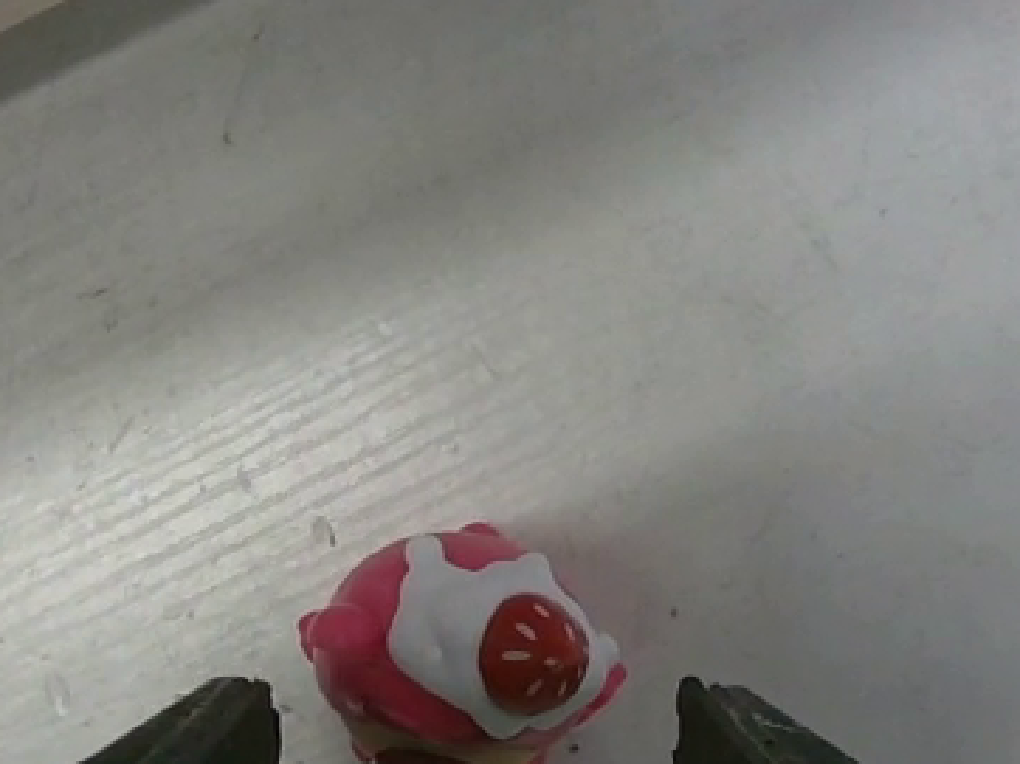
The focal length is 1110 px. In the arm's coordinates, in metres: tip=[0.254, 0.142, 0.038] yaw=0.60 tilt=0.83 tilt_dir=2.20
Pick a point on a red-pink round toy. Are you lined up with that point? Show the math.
Red-pink round toy: at (460, 663)
Spot straight below the gripper: (459, 660)
Gap right in the image ≈ 0.001 m
Gap up in the image ≈ 0.004 m
Image right, in the arm's axes = (cos(yaw), sin(yaw)) = (cos(0.60), sin(0.60)) = (0.825, 0.565)
Image up, in the arm's axes = (-sin(yaw), cos(yaw)) = (-0.565, 0.825)
Move = gap right × image right + gap up × image up = 0.001 × (0.825, 0.565) + 0.004 × (-0.565, 0.825) = (-0.001, 0.004) m
New position = tip + move = (0.254, 0.142) + (-0.001, 0.004) = (0.253, 0.146) m
Distance to move = √((-0.001)² + 0.004²) = 0.004 m
Lined up (within 0.02 m)? 0.004 < 0.02, so yes
